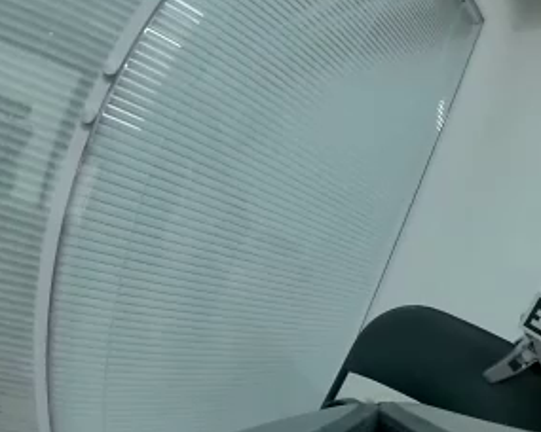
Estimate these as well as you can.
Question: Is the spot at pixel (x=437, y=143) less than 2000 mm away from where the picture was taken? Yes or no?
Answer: Yes

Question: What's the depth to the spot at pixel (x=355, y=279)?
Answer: 115.3 cm

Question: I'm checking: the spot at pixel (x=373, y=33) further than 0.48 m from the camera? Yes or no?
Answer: Yes

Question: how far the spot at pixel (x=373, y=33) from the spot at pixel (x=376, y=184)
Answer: 59.5 cm

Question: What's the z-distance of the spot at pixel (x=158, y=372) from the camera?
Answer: 85.4 cm

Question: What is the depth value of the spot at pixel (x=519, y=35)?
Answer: 114.9 cm

